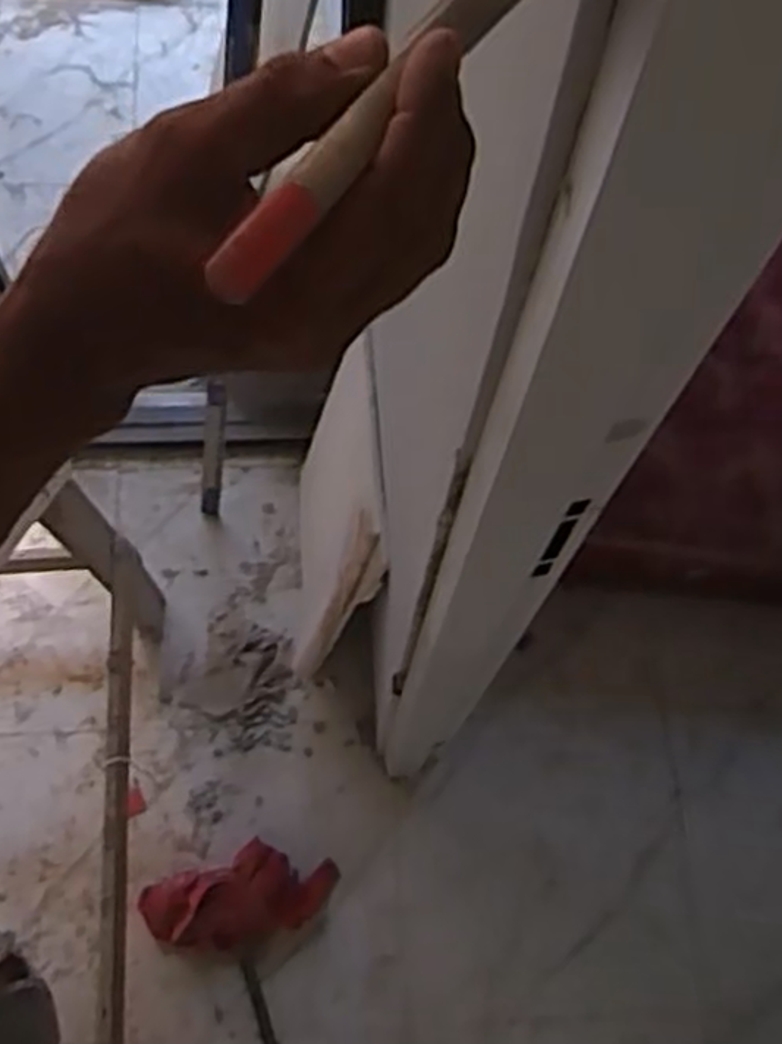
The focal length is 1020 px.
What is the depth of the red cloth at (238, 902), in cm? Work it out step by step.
Edge pixels: (155, 939), (332, 859)
True span ≈ 30.8 cm
Span in the image = √((332 - 155)² + (939 - 859)²) = 194 px
Distance from the camera = focal length × true span / span in the image = 1020 × 30.8 / 194 = 161.9 cm
